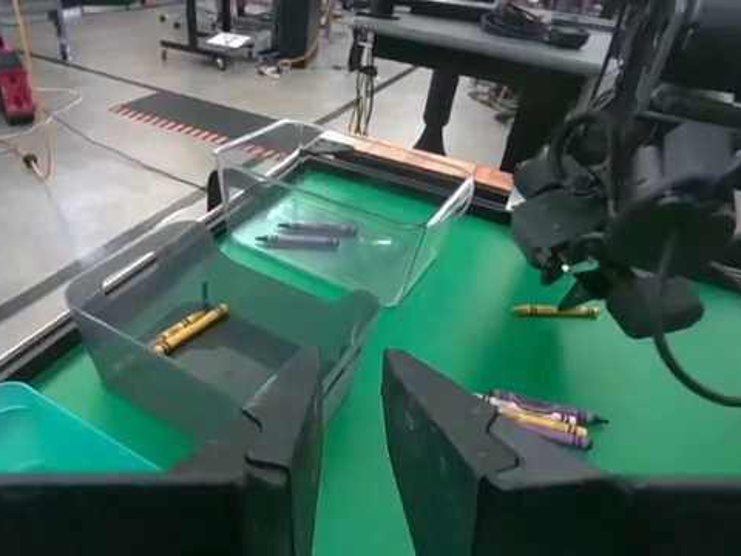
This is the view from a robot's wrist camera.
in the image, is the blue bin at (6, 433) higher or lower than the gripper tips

Lower

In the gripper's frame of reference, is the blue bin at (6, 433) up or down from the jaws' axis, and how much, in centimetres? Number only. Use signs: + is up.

-13.6

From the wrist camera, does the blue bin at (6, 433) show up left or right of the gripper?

left

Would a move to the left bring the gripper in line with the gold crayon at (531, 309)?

No

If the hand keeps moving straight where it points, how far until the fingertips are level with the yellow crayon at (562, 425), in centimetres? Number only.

22.4

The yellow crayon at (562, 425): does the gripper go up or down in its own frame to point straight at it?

down

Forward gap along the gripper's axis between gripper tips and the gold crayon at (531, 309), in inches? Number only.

14.2

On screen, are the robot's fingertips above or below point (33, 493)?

Above

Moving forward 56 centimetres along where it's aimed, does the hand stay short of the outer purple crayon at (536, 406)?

No

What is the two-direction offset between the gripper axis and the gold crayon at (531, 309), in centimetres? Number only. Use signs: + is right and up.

(21.1, -13.9)

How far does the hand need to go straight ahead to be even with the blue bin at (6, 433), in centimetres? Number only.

15.8

